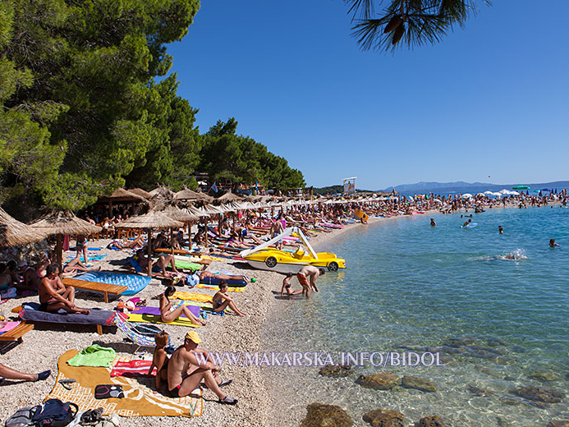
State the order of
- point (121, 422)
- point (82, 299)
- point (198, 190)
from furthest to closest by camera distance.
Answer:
point (198, 190), point (82, 299), point (121, 422)

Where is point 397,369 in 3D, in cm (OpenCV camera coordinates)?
(213, 293, 664)

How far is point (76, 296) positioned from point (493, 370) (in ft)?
29.8

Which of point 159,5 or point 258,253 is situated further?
point 258,253

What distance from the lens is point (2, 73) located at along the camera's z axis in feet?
19.9

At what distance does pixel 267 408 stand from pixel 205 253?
412 inches

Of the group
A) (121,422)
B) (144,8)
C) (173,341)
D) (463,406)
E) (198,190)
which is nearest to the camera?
(121,422)

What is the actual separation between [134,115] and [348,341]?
842 cm

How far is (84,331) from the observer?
20.7ft

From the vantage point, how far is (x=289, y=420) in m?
5.11

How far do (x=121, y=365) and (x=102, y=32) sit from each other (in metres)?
8.65

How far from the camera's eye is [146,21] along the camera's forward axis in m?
9.76

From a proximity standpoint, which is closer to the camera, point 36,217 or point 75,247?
point 36,217

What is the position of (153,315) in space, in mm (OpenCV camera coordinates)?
(-2764, 2162, 7341)

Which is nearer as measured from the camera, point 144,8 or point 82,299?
point 82,299

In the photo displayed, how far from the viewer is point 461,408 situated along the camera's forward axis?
549 cm

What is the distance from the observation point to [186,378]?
4.91 m

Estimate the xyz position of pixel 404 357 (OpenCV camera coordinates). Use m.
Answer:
(2.39, 2.88, 7.05)

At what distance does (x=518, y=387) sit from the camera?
6097 millimetres

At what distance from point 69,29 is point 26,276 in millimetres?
6270

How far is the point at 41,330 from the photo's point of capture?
612 centimetres

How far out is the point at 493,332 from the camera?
8444 millimetres

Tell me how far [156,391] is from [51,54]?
326 inches
